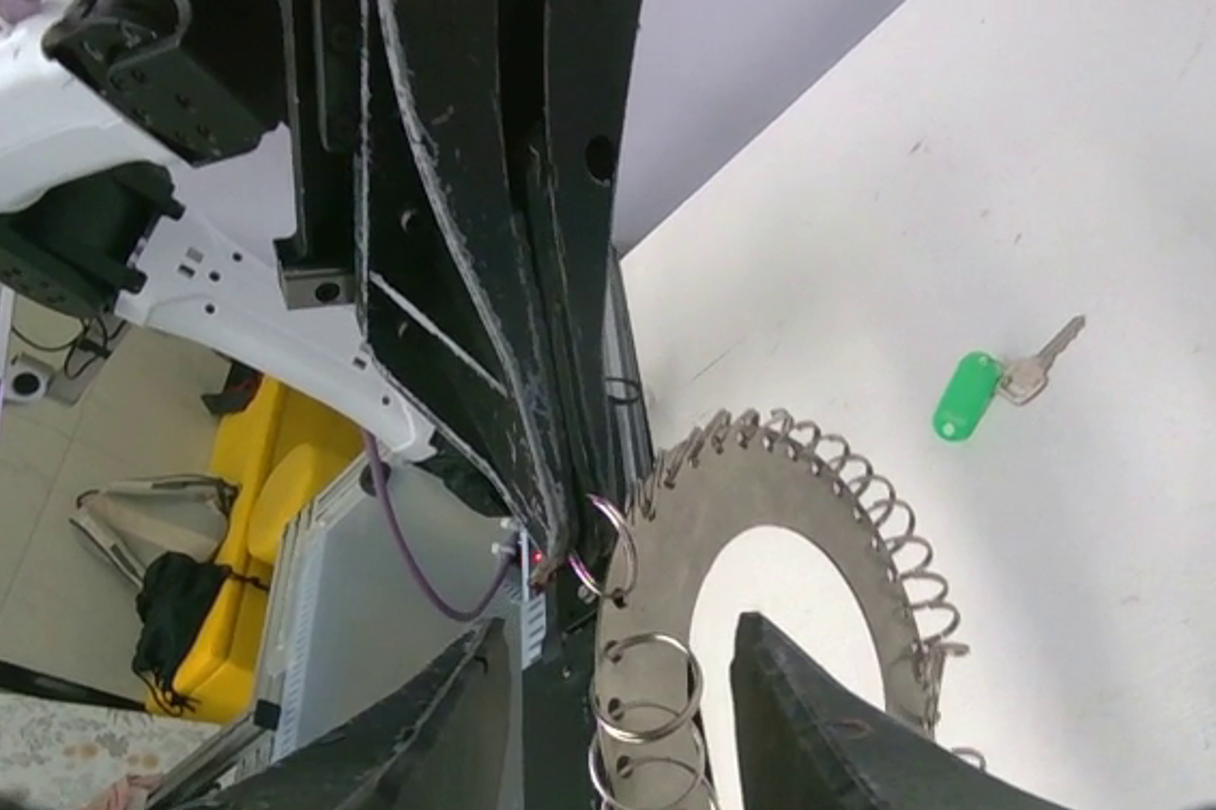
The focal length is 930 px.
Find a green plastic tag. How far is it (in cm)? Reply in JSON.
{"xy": [965, 398], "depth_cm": 47.5}
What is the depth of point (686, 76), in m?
0.760
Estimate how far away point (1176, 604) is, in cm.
37.2
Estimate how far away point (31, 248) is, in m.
0.457
